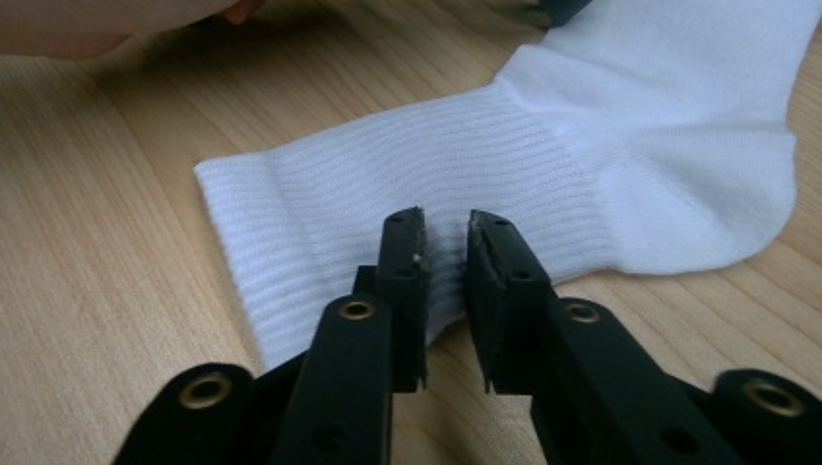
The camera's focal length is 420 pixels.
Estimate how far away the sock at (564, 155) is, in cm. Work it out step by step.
True size ≈ 17.2 cm
Edge pixels: (222, 238), (786, 103)
Apparent size = sqrt((786 - 222)^2 + (238 - 103)^2) = 580 px
Depth = focal length * true size / apparent size = 420 * 17.2 / 580 = 12.5 cm
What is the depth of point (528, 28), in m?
0.164
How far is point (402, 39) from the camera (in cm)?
16.0
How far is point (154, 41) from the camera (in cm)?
15.8
